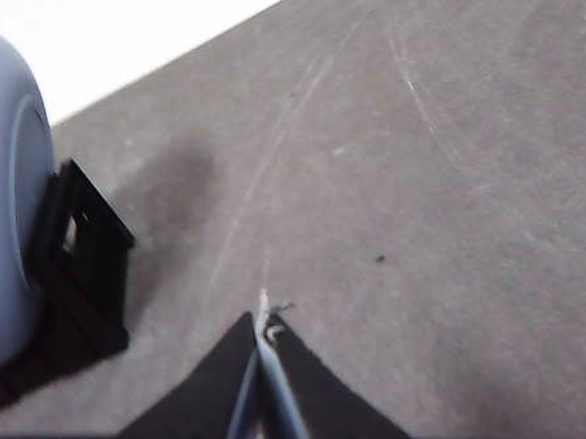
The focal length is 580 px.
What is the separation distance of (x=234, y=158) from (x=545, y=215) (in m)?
0.256

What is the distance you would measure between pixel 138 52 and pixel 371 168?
0.479m

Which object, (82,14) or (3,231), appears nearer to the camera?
(3,231)

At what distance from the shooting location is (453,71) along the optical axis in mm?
427

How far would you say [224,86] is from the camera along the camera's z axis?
0.604 m

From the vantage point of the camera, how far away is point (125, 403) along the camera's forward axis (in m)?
0.312

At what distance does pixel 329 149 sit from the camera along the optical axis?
0.418m

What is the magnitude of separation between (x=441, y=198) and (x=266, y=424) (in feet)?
0.776

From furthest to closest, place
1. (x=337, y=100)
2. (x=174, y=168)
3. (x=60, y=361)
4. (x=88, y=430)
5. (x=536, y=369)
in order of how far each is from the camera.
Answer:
(x=174, y=168), (x=337, y=100), (x=60, y=361), (x=88, y=430), (x=536, y=369)

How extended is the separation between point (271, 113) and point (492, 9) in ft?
0.636

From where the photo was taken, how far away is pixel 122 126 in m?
0.644

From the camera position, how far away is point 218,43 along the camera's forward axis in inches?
28.44

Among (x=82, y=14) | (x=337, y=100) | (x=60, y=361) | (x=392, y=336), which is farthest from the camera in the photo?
(x=82, y=14)

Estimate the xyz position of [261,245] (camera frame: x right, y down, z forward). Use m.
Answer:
(-0.020, 0.016, 0.366)

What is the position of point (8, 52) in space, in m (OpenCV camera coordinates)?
(-0.163, -0.096, 0.327)

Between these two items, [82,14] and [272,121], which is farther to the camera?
[82,14]

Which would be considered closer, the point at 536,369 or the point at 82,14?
the point at 536,369

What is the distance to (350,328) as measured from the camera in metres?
0.285

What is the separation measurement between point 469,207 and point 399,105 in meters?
0.135

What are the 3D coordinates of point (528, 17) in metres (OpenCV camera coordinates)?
(0.172, -0.148, 0.439)

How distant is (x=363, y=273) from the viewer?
0.308 m

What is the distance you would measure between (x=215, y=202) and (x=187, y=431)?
1.167 ft

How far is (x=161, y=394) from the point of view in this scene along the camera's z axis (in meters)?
0.304
